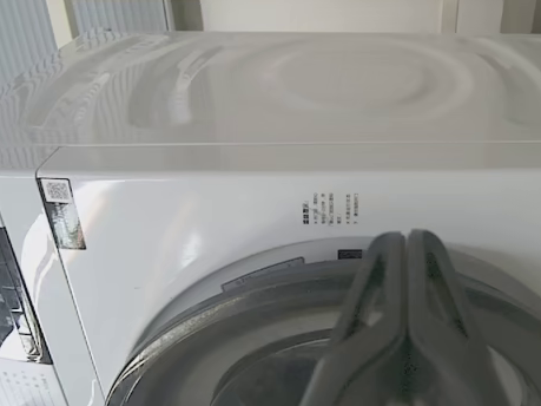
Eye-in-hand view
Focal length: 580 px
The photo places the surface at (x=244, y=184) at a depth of 41.6 cm.
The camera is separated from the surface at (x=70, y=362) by 51.6 cm.
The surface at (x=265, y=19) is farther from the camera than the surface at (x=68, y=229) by 72.5 cm.
